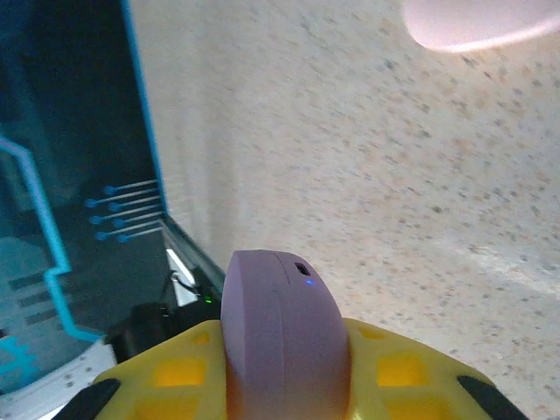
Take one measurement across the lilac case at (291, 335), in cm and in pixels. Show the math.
Physical size ≈ 2.9 cm
Endpoints: (223, 335), (346, 335)
Size in the image = 346 − 223 = 123 px
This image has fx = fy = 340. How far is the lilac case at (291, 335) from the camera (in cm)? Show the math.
Distance from the camera = focal length × physical size ÷ size in the image = 340 × 2.9 ÷ 123 = 8.0 cm
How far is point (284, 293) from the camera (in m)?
0.082
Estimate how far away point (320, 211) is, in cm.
24.7
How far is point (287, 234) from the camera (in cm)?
29.7
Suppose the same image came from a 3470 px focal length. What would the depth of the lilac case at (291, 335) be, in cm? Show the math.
Distance from the camera = focal length × physical size ÷ size in the image = 3470 × 2.9 ÷ 123 = 81.8 cm
